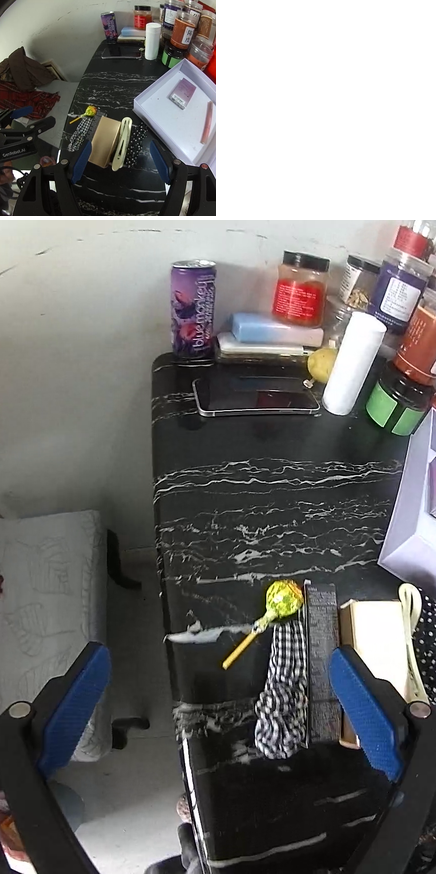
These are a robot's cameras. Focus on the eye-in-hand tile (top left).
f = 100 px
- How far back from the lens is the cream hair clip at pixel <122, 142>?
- About 8.2 inches
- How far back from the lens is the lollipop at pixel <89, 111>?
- About 9.3 inches
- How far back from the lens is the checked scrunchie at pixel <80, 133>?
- About 8.6 inches
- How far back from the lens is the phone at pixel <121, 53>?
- About 12.9 inches
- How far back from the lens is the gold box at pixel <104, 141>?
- About 7.6 inches
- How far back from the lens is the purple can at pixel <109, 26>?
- About 11.8 inches
